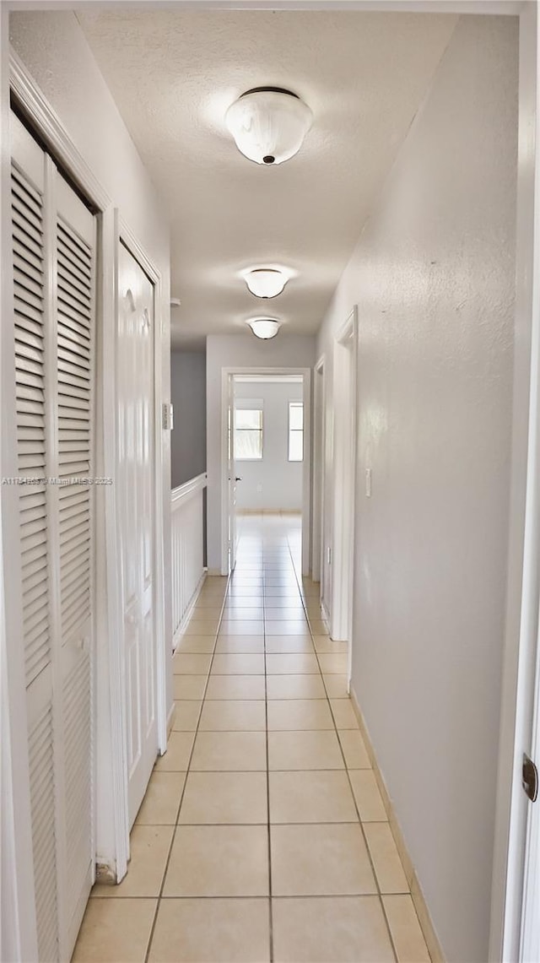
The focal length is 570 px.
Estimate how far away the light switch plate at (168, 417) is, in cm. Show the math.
Endpoints: (167, 403), (168, 431)
Actual size ≈ 13.2 cm
Apparent size = √((168 - 167)² + (431 - 403)²) = 28 px
Depth = focal length · actual size / apparent size = 570 · 13.2 / 28 = 268.7 cm
